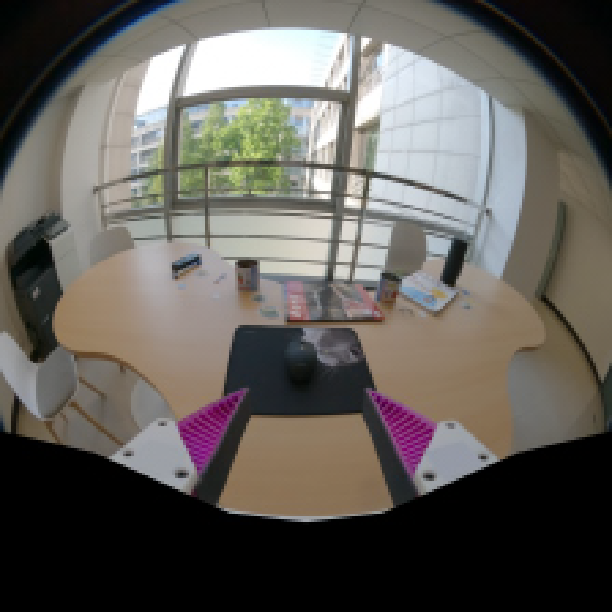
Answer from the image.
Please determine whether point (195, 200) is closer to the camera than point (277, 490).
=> No
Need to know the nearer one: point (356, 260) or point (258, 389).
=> Point (258, 389)
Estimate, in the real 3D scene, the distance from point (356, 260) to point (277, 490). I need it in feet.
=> 6.5 feet
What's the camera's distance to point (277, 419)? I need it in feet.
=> 1.2 feet
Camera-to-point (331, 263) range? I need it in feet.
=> 7.0 feet
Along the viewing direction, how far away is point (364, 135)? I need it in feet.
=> 5.5 feet
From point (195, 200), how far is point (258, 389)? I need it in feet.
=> 6.4 feet
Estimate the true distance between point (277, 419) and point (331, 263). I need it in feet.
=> 6.1 feet
